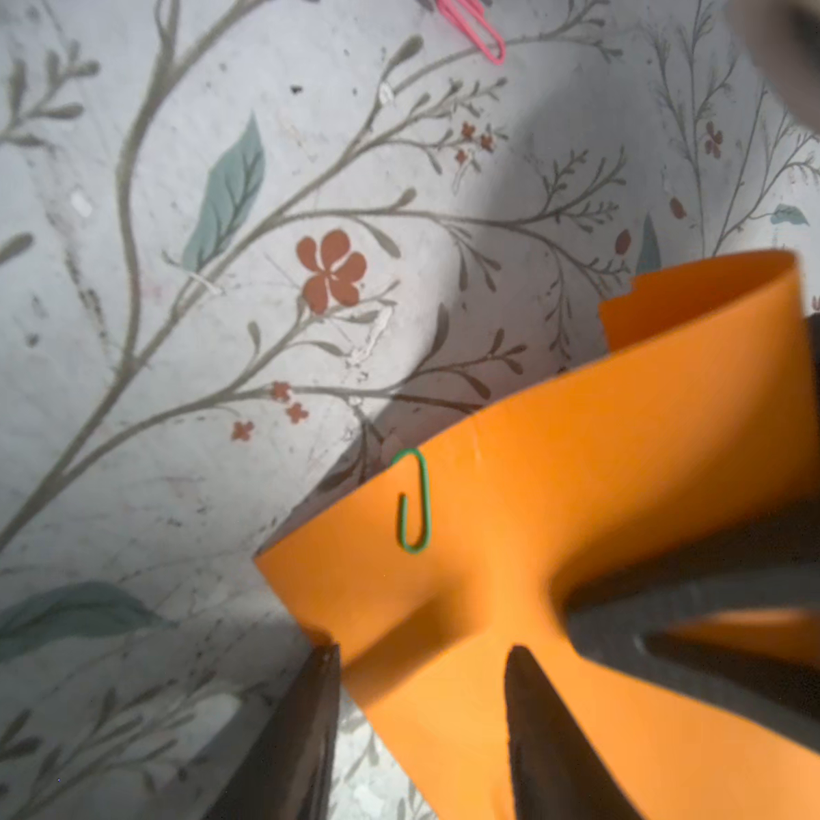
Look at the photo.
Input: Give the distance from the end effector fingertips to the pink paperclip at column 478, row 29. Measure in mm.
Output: 137 mm
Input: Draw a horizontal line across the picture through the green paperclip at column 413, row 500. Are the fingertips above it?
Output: no
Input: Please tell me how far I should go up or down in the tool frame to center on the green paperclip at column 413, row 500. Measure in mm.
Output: up by 28 mm
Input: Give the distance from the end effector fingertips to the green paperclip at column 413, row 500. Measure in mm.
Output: 33 mm
